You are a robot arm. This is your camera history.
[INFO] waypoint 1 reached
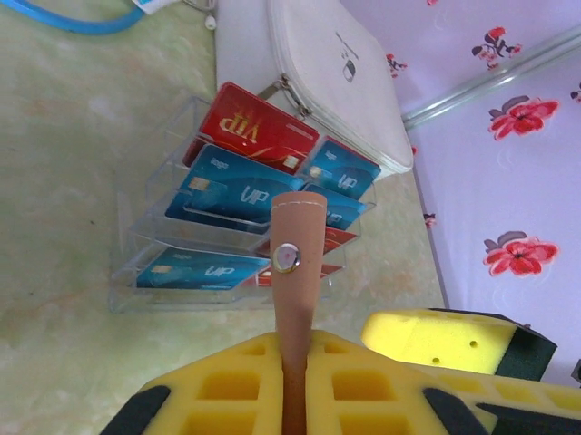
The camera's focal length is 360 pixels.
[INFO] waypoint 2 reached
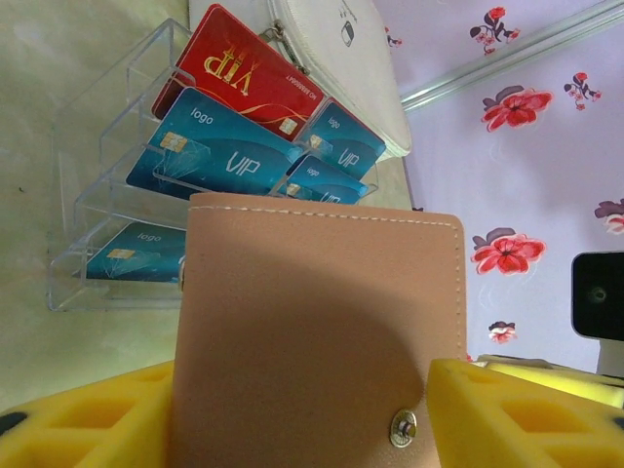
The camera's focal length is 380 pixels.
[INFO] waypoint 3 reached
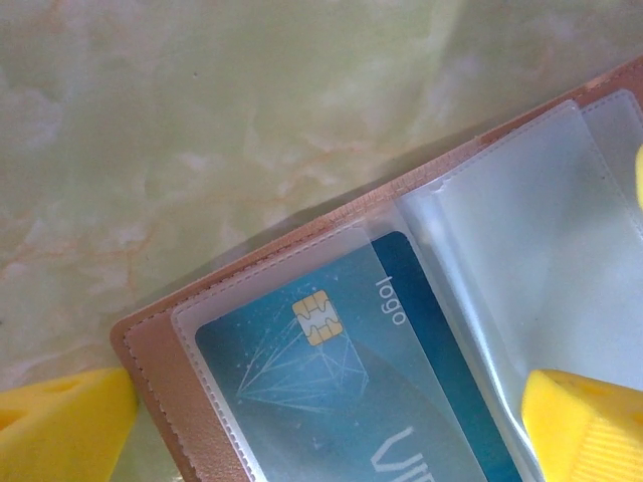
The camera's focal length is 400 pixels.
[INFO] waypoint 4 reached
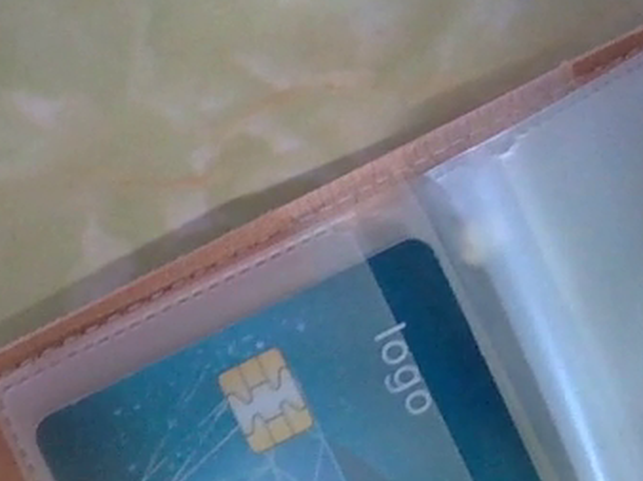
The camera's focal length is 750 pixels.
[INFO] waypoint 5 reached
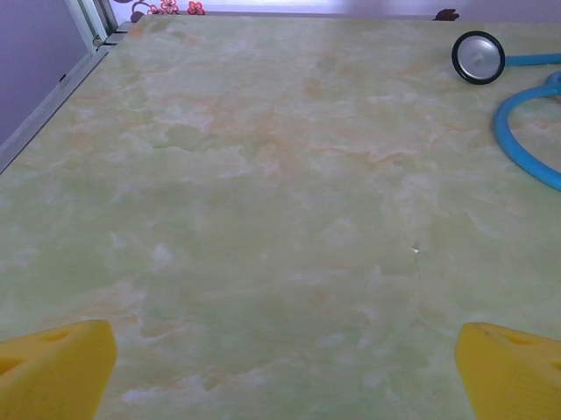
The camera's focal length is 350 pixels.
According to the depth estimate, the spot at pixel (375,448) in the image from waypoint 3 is 9.4 centimeters from the camera.
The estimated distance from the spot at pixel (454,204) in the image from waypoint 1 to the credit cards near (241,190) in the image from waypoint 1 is 64.4 centimeters.
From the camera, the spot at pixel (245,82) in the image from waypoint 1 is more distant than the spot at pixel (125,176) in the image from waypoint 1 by 6.8 centimeters.
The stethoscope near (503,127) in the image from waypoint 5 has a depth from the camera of 24.0 centimeters.
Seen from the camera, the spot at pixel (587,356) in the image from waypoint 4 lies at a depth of 10.1 centimeters.
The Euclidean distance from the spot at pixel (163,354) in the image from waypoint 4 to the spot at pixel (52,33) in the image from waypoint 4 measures 4.5 centimeters.
